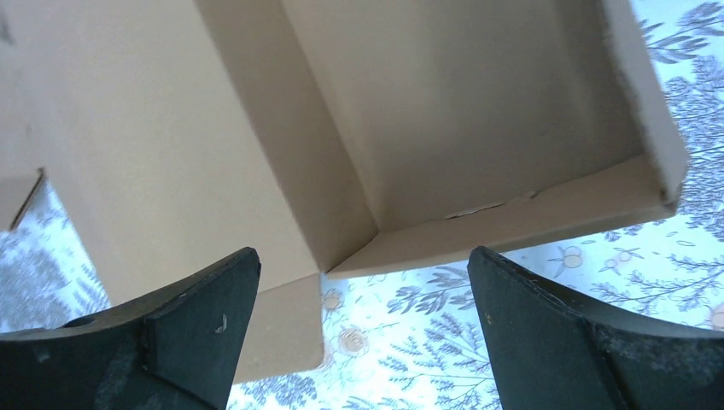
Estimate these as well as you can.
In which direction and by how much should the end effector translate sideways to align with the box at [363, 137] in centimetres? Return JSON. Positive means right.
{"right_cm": -0.1}
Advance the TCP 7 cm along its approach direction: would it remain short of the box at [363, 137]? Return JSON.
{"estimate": true}
